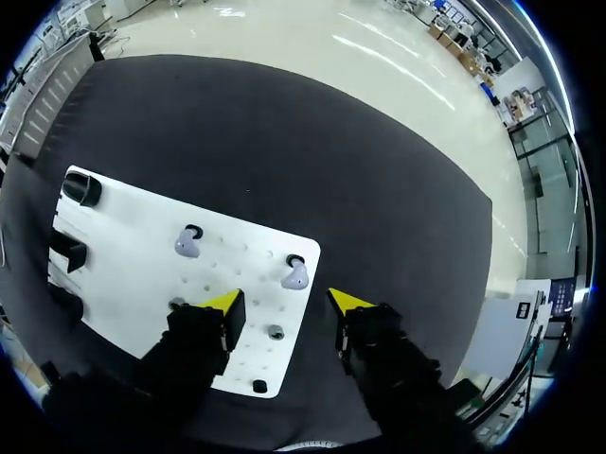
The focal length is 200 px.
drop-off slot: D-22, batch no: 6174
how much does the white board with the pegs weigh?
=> Can't tell the board's weight from a photo.
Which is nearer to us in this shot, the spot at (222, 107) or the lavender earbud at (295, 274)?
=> the lavender earbud at (295, 274)
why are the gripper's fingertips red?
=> They're not red, they're yellow.
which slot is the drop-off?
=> D-22
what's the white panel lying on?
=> A dark, black-looking tabletop.
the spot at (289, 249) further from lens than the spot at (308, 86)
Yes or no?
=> no
